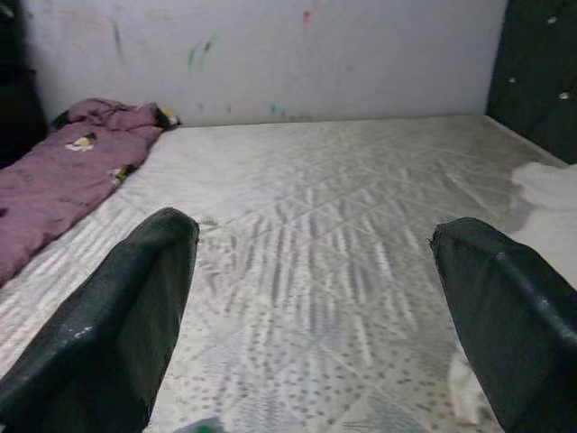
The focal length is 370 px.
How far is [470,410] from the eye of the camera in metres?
0.43

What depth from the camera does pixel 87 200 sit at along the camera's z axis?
97.8cm

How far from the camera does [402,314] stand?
0.58 m

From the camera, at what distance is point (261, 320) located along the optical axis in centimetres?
58.9

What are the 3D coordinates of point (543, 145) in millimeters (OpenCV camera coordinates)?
(776, -207, 1109)

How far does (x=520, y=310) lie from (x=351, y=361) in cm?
48.6

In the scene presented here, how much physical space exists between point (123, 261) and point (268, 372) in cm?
48.5

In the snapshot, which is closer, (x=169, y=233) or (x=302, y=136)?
(x=169, y=233)

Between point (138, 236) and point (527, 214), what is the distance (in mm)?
681

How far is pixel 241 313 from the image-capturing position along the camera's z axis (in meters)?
0.61

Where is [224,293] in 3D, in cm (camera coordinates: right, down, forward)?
(-11.1, 14.1, 65.0)

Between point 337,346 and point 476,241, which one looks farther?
point 337,346

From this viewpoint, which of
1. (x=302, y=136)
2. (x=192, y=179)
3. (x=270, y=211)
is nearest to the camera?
(x=270, y=211)

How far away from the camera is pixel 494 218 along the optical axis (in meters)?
0.81

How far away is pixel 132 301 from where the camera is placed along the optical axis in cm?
6.2

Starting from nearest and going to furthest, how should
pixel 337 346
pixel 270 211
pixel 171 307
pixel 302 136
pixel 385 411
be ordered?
pixel 171 307 → pixel 385 411 → pixel 337 346 → pixel 270 211 → pixel 302 136

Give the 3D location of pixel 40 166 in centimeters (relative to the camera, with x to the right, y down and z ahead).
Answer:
(-79.0, -15.2, 117.0)

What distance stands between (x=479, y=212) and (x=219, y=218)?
0.60m

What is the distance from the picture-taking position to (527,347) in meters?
0.07

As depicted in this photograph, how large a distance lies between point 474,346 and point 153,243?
75 mm

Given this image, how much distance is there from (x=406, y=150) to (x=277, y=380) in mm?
905

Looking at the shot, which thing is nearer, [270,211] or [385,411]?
[385,411]

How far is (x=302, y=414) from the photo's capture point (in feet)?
1.48
